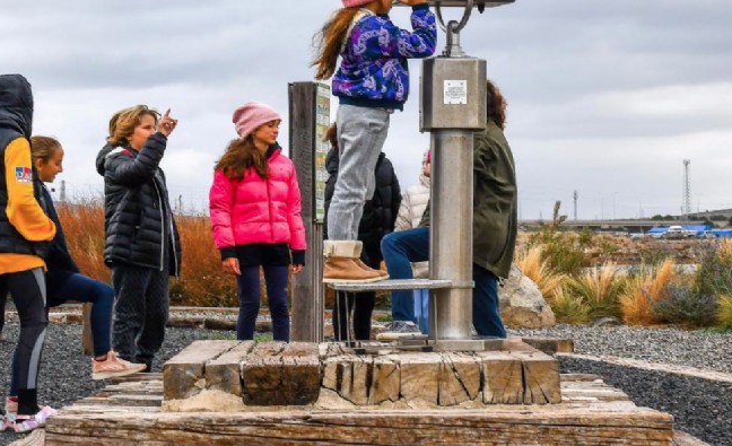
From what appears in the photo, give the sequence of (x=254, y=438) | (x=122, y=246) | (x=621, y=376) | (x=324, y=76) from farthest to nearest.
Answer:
(x=621, y=376)
(x=122, y=246)
(x=324, y=76)
(x=254, y=438)

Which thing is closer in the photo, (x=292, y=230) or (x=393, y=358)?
(x=393, y=358)

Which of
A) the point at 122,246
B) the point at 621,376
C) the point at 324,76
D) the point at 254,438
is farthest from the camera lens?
the point at 621,376

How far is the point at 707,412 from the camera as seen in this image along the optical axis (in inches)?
263

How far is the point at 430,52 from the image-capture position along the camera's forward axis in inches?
209

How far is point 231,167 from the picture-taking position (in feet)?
22.6

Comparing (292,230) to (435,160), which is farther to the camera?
(292,230)

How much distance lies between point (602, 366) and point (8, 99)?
15.4 ft

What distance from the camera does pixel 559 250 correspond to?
56.2 feet

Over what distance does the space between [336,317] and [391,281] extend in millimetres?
1249

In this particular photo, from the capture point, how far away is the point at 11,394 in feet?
19.7

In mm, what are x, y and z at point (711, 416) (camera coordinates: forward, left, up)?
(6578, -1854, -1038)

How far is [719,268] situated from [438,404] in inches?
424

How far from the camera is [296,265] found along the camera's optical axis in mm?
7340

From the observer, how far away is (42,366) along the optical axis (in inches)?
339

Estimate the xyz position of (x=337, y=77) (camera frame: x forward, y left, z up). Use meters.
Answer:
(5.38, 0.13, 0.65)

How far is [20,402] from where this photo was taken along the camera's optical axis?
5.87m

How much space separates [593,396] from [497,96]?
1793 millimetres

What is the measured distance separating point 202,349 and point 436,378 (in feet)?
3.78

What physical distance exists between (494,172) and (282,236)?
4.60ft

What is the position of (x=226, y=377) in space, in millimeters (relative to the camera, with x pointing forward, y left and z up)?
(4742, 545, -604)

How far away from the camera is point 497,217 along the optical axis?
20.0ft

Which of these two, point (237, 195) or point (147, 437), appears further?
point (237, 195)
